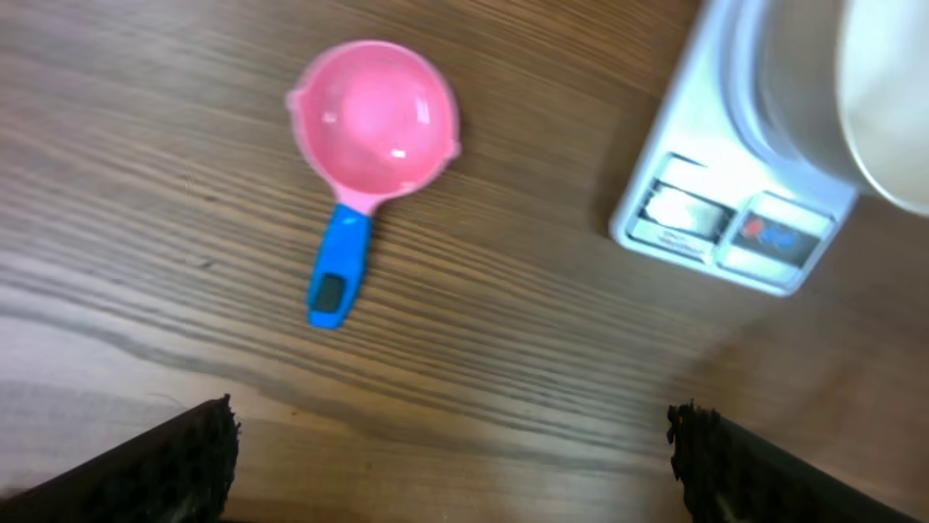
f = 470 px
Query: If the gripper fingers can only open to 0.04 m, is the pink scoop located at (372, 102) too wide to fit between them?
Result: yep
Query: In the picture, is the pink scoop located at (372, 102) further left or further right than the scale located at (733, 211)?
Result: left
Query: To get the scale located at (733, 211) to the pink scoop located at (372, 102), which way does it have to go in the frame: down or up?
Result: up
